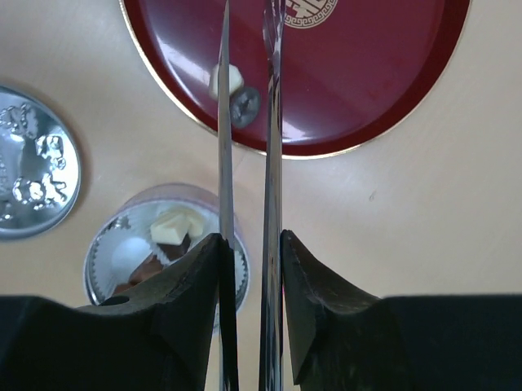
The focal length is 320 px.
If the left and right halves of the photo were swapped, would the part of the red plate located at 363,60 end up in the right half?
no
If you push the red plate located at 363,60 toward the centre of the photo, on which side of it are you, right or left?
right
